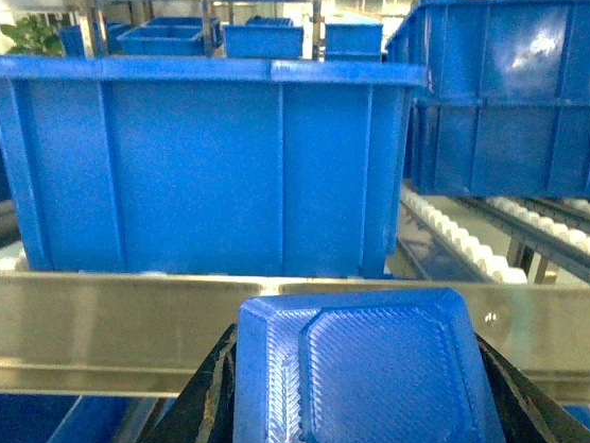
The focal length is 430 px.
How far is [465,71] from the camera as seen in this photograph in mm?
722

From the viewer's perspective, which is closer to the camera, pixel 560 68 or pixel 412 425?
pixel 412 425

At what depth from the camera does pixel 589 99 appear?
71.4cm

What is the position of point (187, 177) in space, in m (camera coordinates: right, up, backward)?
(-0.084, 0.034, -0.340)

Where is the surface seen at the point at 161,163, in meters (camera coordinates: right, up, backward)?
(-0.102, 0.045, -0.337)

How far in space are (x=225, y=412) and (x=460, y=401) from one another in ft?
0.128

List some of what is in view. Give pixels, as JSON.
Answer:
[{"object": "steel shelf lip", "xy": [86, 323]}]

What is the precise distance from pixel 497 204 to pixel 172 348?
626mm

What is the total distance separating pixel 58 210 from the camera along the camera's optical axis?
0.351 meters

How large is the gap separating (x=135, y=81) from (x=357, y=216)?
0.632 ft

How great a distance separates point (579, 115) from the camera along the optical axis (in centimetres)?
71.8

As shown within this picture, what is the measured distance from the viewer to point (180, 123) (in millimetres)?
326

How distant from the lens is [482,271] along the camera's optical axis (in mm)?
436

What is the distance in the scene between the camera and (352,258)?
0.356 meters

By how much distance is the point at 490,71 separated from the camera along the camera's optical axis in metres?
0.716

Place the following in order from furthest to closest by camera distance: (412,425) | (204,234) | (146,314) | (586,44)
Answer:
(586,44), (204,234), (146,314), (412,425)

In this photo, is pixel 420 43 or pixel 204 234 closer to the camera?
pixel 204 234

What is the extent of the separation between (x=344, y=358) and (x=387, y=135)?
0.281 metres
